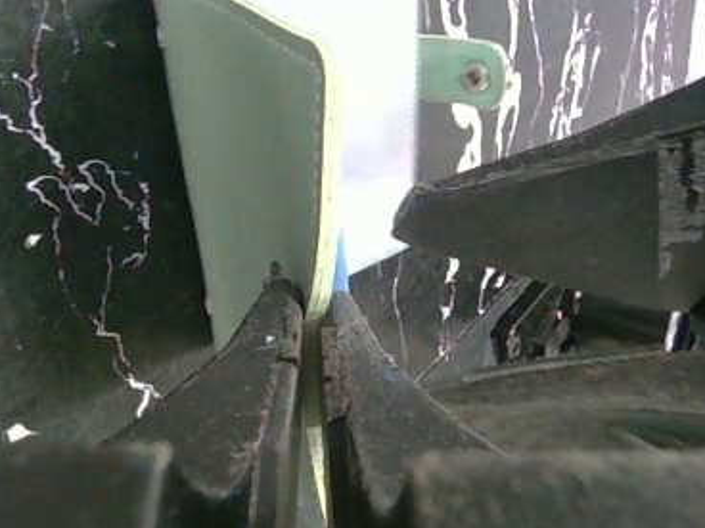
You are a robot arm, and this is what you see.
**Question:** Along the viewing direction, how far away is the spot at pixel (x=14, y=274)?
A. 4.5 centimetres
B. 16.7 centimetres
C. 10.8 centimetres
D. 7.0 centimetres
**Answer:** B

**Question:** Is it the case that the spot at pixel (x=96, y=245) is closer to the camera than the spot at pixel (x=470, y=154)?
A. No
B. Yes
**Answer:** B

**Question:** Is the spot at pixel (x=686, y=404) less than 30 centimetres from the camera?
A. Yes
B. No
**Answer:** A

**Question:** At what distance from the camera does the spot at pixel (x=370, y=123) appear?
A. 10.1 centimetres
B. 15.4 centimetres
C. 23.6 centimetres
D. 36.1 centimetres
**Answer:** C

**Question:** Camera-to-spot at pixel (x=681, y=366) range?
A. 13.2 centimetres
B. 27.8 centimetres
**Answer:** A

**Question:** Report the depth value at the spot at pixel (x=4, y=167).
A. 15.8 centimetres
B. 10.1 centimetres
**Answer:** A

